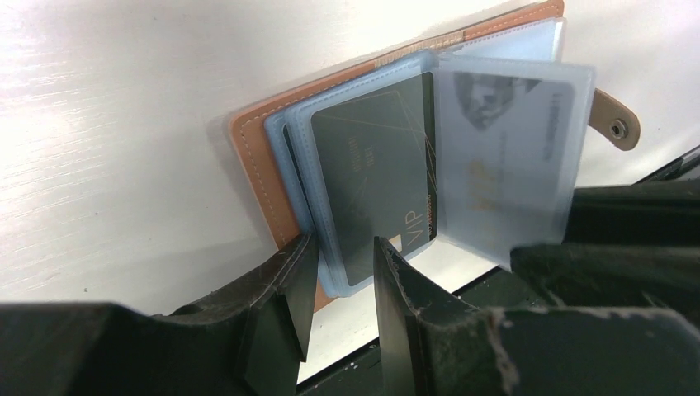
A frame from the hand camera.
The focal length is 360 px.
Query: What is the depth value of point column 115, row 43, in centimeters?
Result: The depth is 9.4 centimeters.
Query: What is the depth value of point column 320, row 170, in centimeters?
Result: The depth is 13.2 centimeters.
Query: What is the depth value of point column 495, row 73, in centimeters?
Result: The depth is 12.3 centimeters.
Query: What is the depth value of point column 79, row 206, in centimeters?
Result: The depth is 10.6 centimeters.
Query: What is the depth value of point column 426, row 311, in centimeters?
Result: The depth is 7.2 centimeters.
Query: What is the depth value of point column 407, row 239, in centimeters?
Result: The depth is 17.3 centimeters.
